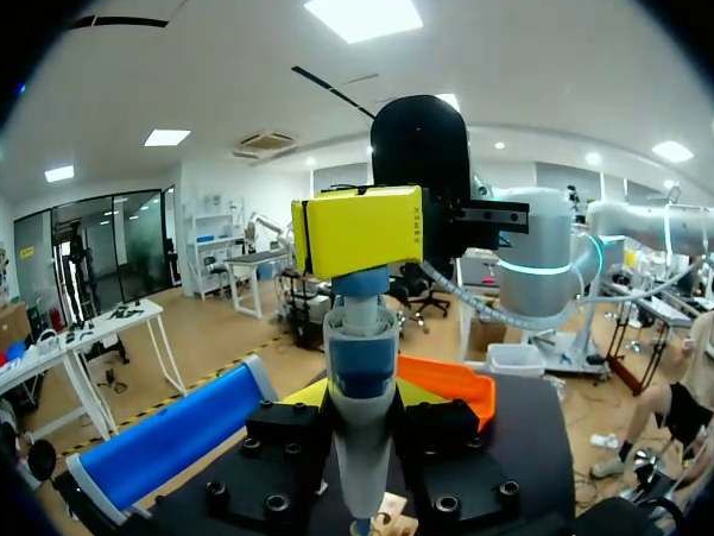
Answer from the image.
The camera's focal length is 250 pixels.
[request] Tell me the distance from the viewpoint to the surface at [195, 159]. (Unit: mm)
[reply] Estimated at 3801 millimeters.
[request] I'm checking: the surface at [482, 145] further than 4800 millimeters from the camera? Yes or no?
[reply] no
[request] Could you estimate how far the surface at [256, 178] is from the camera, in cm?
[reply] That's 509.8 centimeters.
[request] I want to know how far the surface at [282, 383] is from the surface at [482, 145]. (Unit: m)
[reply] ~4.545 meters
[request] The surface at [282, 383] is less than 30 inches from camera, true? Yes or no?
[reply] no
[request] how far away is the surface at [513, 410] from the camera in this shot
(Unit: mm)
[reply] Looks like 456 millimeters.
